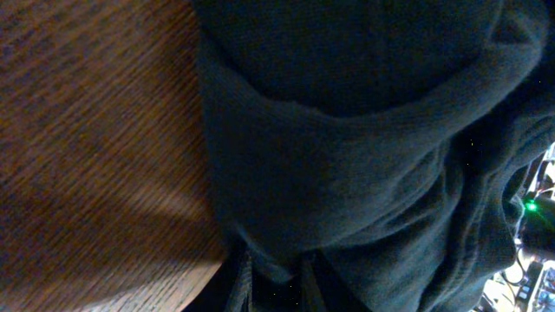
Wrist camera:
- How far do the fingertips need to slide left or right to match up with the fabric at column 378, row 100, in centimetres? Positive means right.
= 2.5
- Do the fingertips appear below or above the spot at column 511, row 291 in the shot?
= above
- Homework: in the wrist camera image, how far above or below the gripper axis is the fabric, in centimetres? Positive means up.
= 5.5
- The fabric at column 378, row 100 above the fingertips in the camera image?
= yes
